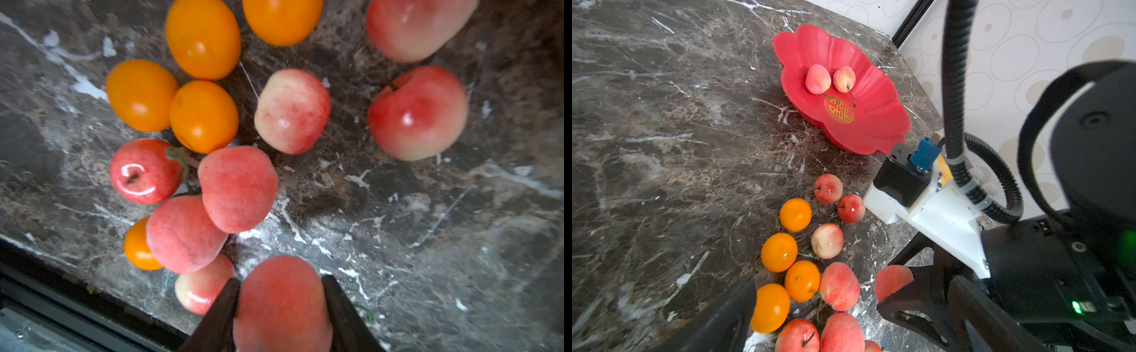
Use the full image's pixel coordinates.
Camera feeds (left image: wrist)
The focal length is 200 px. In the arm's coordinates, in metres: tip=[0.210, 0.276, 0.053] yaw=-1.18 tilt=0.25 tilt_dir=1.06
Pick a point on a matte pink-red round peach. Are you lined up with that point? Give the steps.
Matte pink-red round peach: at (282, 307)
Where the gripper would land: (291, 238)
Error right in the picture ≈ 0.003 m
Error up in the picture ≈ 0.013 m, ignoring height (the point only appears below the landing spot because of the viewpoint)
Picture right, in the arm's axes = (cos(yaw), sin(yaw)) = (cos(-1.18), sin(-1.18)) = (0.381, -0.925)
Picture up, in the arm's axes = (-sin(yaw), cos(yaw)) = (0.925, 0.381)
Move = error right × picture right + error up × picture up = 0.003 × (0.381, -0.925) + 0.013 × (0.925, 0.381) = (0.013, 0.002) m
Target = tip + move = (0.210, 0.276) + (0.013, 0.002) = (0.223, 0.278) m
Length of the move = √(0.013² + 0.002²) = 0.013 m
Lined up (within 0.02 m)? 0.013 < 0.02, so yes
